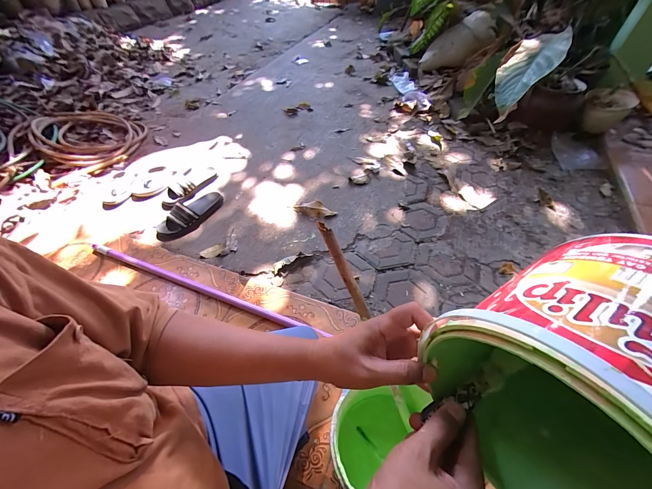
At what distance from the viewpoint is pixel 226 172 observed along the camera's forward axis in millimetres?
1306

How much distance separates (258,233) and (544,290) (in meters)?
0.94

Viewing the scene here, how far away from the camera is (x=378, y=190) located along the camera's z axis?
1.19 metres

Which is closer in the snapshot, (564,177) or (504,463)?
(504,463)

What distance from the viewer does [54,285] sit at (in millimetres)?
257

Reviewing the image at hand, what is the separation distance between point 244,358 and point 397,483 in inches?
7.32

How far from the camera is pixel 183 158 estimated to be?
4.548 ft

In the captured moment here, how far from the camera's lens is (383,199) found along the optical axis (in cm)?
115.3

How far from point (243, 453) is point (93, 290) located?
1.016 feet

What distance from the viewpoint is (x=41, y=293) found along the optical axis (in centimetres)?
24.0

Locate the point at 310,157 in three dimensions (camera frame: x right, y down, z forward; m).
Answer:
(-0.074, -0.420, 1.363)

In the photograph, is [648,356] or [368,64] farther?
[368,64]

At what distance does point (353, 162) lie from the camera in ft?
4.31

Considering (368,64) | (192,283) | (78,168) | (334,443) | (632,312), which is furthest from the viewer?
(368,64)

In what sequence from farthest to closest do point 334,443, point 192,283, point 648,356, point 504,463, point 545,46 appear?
point 545,46
point 192,283
point 334,443
point 504,463
point 648,356

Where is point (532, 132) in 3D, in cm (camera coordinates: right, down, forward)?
(100.3, -54.4, 136.2)

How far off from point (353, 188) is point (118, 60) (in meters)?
2.23

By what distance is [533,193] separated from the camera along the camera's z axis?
3.774 feet

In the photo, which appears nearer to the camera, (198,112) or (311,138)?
(311,138)

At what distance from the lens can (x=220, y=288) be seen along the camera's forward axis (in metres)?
0.87

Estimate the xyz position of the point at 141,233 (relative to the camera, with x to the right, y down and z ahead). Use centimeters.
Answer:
(-70.2, -4.1, 107.1)

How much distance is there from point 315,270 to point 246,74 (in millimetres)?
1877

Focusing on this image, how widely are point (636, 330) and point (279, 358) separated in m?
0.29
